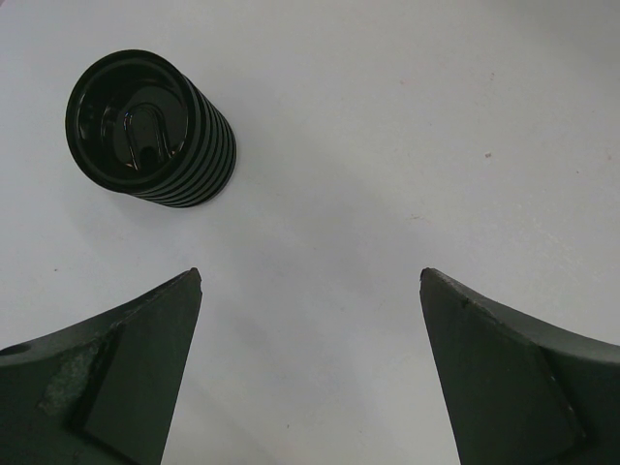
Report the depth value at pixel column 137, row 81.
about 255 mm
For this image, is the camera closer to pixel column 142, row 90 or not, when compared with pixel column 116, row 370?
no
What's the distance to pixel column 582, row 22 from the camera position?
about 273 mm
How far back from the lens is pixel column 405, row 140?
about 293 mm
